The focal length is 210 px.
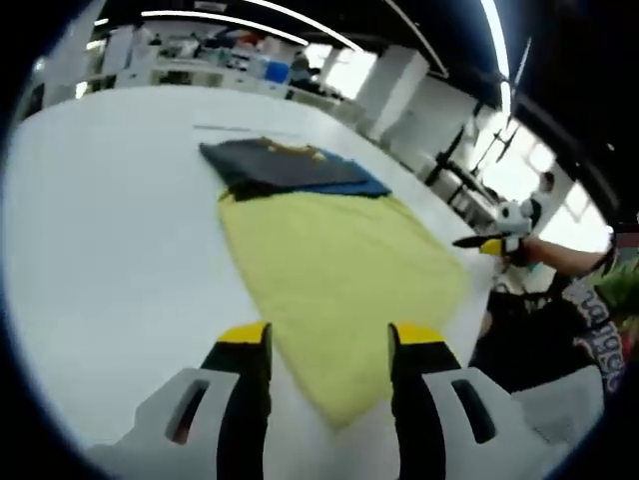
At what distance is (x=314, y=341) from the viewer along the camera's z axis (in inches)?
5.69

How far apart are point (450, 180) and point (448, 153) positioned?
1162mm

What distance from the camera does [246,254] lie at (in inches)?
6.94

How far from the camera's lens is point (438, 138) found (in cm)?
380.5

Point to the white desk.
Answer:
[111, 250]

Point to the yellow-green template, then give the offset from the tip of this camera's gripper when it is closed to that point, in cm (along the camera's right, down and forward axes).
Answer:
(334, 270), offset (0.9, -1.5, 8.5)

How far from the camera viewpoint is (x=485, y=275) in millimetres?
397

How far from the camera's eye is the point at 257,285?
159 mm

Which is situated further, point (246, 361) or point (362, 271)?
point (362, 271)

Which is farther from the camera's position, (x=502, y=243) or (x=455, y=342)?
(x=502, y=243)

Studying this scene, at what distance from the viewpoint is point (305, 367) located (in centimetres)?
12.6

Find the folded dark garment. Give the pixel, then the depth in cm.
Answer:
(285, 167), 31.7 cm

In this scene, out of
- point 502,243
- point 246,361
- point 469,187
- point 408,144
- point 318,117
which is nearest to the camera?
point 246,361

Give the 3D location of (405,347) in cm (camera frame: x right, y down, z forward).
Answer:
(3.5, 5.1, 8.1)

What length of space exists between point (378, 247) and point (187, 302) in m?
0.23

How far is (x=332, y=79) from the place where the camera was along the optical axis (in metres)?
4.38

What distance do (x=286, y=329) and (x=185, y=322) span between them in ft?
0.24

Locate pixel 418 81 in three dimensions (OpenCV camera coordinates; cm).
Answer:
(193.1, -325.4, 335.4)

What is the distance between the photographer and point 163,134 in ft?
0.85

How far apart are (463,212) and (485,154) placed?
0.66m
